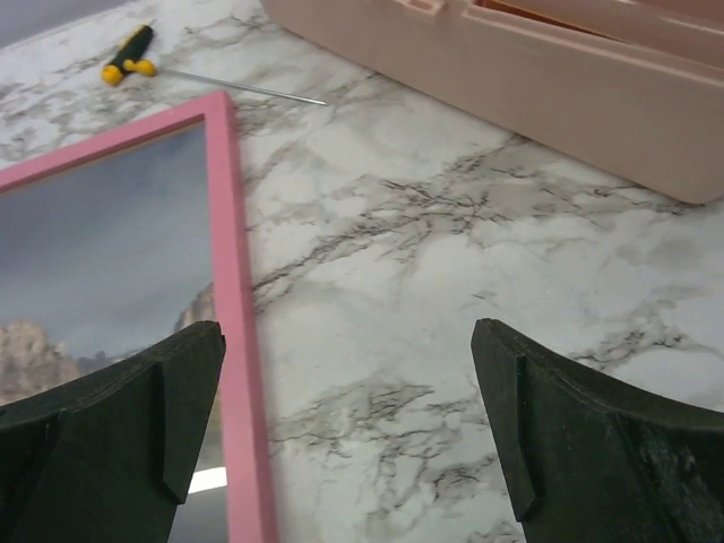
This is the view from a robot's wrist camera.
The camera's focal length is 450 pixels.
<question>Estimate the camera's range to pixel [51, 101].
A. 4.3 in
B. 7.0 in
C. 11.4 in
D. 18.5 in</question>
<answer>D</answer>
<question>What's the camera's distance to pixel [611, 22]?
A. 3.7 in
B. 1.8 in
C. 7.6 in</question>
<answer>C</answer>
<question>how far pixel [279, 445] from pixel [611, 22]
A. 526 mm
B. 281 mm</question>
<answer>B</answer>
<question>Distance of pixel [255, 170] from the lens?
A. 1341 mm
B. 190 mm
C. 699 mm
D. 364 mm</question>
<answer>D</answer>
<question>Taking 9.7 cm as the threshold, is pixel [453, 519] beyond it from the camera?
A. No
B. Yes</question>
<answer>B</answer>
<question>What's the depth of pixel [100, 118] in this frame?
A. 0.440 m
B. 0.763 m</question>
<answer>A</answer>
